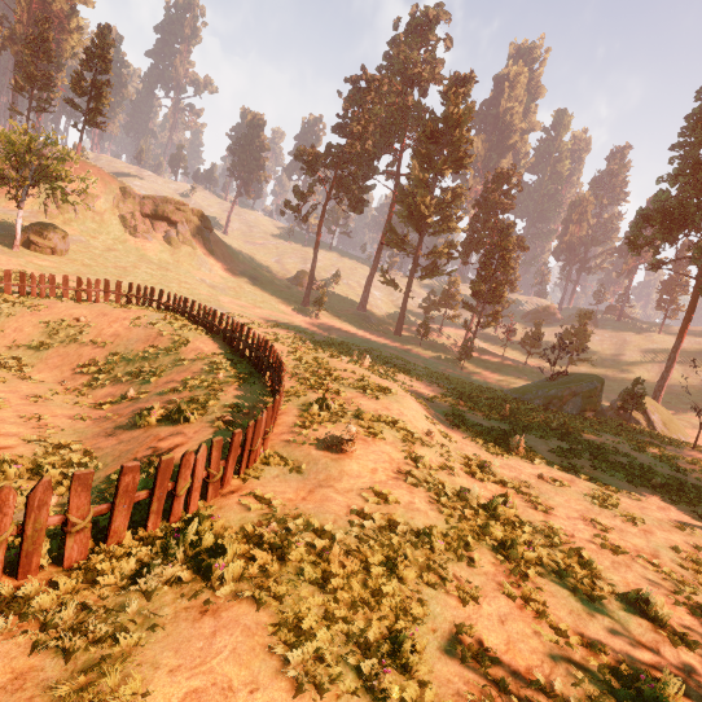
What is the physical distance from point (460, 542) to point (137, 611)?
601cm

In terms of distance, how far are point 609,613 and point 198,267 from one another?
172ft

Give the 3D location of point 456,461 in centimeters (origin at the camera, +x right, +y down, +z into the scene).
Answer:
(334, 349, 1307)

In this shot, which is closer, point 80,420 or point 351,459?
point 351,459

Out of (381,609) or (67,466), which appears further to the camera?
(67,466)

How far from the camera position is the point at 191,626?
5100 millimetres

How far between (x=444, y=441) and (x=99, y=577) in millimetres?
11419

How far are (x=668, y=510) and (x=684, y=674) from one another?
8.94 meters

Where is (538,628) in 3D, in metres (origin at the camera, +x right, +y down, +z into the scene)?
(3.09, 4.58, 6.83)

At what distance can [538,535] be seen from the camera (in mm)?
10134

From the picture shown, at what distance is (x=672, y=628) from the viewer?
25.5 feet

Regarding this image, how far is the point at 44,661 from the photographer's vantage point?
4.29 meters

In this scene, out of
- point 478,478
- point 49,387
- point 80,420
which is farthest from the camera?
point 49,387

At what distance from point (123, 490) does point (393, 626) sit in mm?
4370

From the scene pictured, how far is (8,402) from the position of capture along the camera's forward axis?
1351cm

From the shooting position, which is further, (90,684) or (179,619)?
(179,619)

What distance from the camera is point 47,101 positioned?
56765mm

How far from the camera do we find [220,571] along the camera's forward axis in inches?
229

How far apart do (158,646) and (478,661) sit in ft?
13.9

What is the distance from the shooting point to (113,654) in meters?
4.51

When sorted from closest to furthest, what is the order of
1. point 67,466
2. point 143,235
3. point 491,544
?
point 491,544 → point 67,466 → point 143,235

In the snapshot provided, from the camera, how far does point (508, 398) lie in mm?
31321

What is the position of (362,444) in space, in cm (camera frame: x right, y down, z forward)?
(31, 258, 1144)
